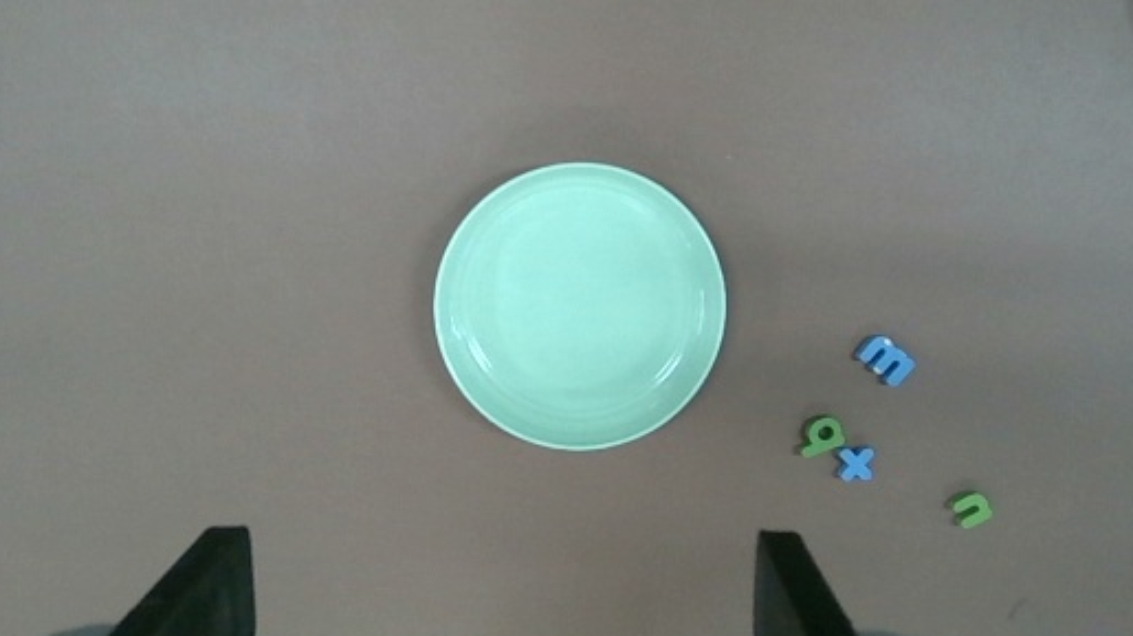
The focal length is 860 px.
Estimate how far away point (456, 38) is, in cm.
58.6
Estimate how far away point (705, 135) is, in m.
0.597
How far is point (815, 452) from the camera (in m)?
0.620
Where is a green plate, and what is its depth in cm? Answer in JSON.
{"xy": [581, 289], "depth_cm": 60.4}
